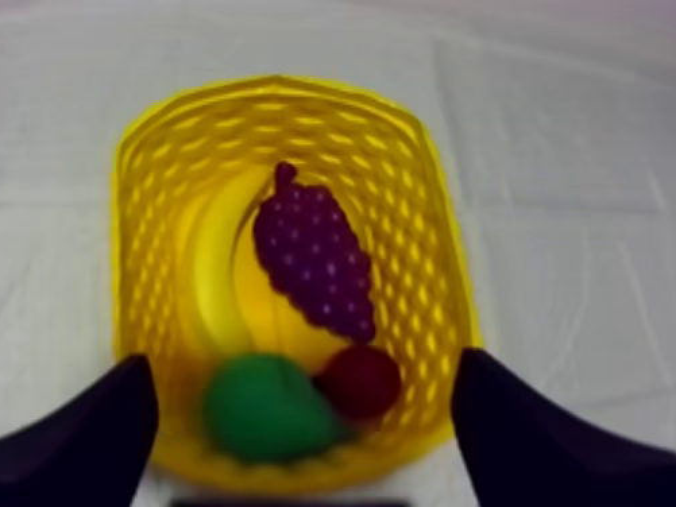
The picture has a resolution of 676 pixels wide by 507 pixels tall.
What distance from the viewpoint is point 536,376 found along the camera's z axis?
372 mm

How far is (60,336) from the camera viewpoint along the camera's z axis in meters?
0.310

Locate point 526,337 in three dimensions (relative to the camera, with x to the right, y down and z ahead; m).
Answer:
(0.145, 0.065, 0.382)

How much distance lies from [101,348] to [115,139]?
0.159 m

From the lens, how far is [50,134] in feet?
1.173

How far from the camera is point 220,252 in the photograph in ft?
1.065

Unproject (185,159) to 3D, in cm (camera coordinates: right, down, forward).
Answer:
(-9.6, -5.9, 31.7)

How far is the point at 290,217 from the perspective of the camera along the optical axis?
12.91 inches

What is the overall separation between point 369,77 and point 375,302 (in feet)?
0.672

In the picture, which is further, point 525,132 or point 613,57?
point 613,57

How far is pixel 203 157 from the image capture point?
0.328 metres

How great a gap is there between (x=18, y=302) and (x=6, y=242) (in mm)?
48

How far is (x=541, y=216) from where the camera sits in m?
0.426

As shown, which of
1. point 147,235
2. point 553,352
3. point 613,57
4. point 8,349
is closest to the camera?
point 147,235

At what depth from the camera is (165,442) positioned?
22.1 centimetres

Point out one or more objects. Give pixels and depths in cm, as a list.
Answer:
- small red fruit [363, 380]: 29.9 cm
- yellow basket [424, 229]: 31.4 cm
- green pear [261, 407]: 21.9 cm
- banana [211, 270]: 31.8 cm

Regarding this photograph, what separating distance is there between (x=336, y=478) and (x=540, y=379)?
216 millimetres

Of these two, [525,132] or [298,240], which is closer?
[298,240]
